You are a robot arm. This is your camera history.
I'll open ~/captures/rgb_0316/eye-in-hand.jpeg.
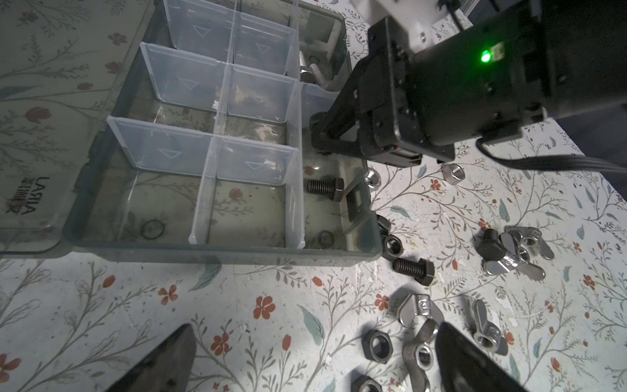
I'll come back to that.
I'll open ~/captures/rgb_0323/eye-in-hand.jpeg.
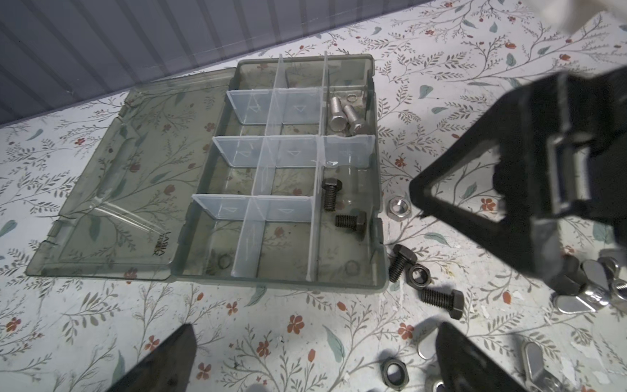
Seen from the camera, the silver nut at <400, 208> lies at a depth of 28.2 cm.
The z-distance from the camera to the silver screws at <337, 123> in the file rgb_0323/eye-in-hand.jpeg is 33.2 cm.
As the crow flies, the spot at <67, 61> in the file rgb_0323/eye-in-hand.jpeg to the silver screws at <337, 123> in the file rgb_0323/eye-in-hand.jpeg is 47.9 cm.
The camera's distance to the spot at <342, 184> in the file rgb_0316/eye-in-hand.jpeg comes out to 24.0 cm.
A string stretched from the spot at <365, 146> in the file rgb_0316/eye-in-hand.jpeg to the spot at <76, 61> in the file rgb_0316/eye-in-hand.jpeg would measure 28.1 cm.
